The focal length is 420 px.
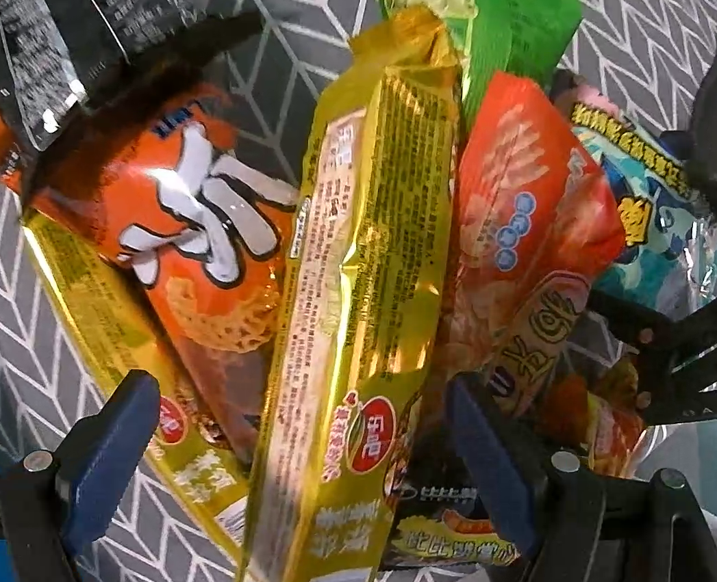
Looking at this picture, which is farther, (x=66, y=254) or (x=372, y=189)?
(x=66, y=254)

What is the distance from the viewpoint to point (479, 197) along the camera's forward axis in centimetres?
11.3

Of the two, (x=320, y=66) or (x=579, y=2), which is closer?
(x=579, y=2)

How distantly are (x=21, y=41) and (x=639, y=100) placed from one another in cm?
29.8

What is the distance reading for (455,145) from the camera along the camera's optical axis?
0.11 meters

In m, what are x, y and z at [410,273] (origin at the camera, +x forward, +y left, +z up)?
(0.105, -0.013, 0.004)

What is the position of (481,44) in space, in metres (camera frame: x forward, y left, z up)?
(0.110, -0.040, 0.074)

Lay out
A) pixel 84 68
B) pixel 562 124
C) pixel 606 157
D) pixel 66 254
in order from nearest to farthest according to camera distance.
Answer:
1. pixel 84 68
2. pixel 562 124
3. pixel 66 254
4. pixel 606 157

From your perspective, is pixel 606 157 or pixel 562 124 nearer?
pixel 562 124

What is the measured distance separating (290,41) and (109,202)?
0.406ft

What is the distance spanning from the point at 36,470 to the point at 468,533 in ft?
0.46

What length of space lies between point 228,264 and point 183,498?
3.97 inches

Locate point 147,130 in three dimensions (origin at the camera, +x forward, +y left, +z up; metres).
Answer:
(0.101, 0.059, 0.045)

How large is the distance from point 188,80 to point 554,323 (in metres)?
0.15

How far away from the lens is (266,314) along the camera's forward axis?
117 millimetres

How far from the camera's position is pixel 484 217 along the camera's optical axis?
0.11 m

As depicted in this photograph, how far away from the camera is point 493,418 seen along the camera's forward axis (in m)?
0.09

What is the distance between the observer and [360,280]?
98mm

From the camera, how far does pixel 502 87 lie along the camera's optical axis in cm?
10.9

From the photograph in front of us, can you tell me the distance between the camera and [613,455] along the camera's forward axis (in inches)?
5.42

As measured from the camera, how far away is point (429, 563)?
0.16 m

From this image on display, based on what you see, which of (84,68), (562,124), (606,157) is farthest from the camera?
(606,157)

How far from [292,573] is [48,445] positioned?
173 millimetres
